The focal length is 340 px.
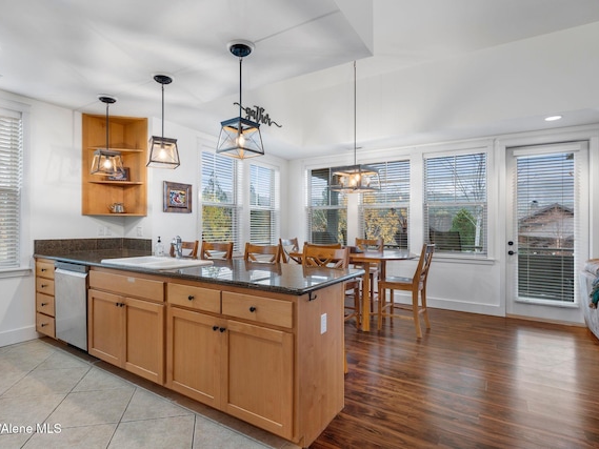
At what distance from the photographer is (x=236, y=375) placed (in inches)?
77.3

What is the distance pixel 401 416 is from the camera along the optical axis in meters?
2.18

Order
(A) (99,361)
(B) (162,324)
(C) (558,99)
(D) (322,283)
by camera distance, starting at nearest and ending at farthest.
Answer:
1. (D) (322,283)
2. (B) (162,324)
3. (A) (99,361)
4. (C) (558,99)

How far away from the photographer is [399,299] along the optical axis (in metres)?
5.42

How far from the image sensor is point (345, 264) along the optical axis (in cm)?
281

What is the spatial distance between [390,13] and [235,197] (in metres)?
3.13

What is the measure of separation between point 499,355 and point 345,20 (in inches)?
123

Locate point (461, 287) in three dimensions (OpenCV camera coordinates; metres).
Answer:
(2.31, 0.90, 4.96)

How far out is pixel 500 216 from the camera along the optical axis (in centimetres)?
474

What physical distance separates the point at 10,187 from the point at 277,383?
3.39 metres

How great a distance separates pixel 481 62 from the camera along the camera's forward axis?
4.23 meters

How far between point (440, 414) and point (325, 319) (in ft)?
3.31

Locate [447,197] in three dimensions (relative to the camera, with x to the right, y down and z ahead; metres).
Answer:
(2.18, -0.40, 5.12)

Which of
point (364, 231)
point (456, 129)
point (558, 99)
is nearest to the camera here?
point (558, 99)

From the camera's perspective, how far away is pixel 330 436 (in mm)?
1978

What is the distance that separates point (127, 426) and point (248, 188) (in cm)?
382

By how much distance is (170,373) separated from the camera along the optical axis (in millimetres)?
2291

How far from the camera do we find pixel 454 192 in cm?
507

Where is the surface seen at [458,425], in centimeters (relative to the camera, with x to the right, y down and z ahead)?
(96, 121, 210)

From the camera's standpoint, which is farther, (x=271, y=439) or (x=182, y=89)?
(x=182, y=89)

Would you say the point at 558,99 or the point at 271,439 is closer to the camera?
the point at 271,439

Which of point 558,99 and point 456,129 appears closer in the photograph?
point 558,99

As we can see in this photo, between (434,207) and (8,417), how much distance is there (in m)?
5.19
